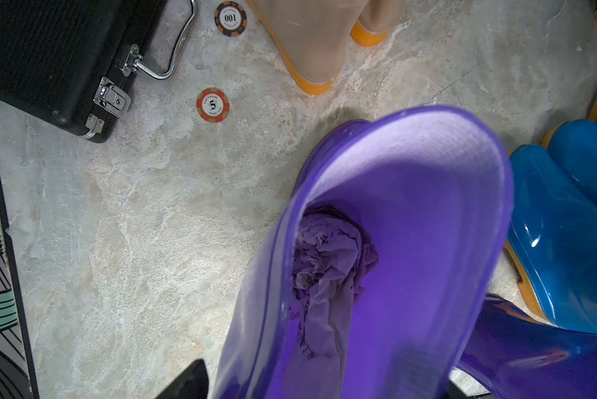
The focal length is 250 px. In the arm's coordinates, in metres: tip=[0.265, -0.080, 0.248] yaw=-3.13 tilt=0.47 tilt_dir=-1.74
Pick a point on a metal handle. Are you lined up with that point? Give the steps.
Metal handle: pixel (176, 50)
Going straight down, the gripper lands at: (295, 264)
Gap right in the image ≈ -0.146 m
Gap up in the image ≈ 0.255 m
Image right, in the arm's axes = (cos(yaw), sin(yaw)) = (cos(-3.13), sin(-3.13)) = (-1.000, -0.012)
Image up, in the arm's axes = (-sin(yaw), cos(yaw)) = (0.012, -1.000)
Move = gap right · image right + gap up · image up = -0.146 · (-1.000, -0.012) + 0.255 · (0.012, -1.000) = (0.149, -0.253) m
Goal = tip + move = (0.265, -0.080) + (0.149, -0.253) = (0.414, -0.333) m
Length of the move = √(0.149² + (-0.253)²) = 0.294 m
Lined up (within 0.02 m)? 0.294 ≥ 0.02, so no
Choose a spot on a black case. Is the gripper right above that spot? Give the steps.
Black case: pixel (38, 58)
Going straight down, the gripper lands at: (295, 264)
Gap right in the image ≈ -0.256 m
Gap up in the image ≈ 0.208 m
Image right, in the arm's axes = (cos(yaw), sin(yaw)) = (cos(-3.13), sin(-3.13)) = (-1.000, -0.012)
Image up, in the arm's axes = (-sin(yaw), cos(yaw)) = (0.012, -1.000)
Move = gap right · image right + gap up · image up = -0.256 · (-1.000, -0.012) + 0.208 · (0.012, -1.000) = (0.258, -0.205) m
Goal = tip + move = (0.265, -0.080) + (0.258, -0.205) = (0.523, -0.285) m
Length of the move = √(0.258² + (-0.205)²) = 0.330 m
Lined up (within 0.02 m)? 0.330 ≥ 0.02, so no
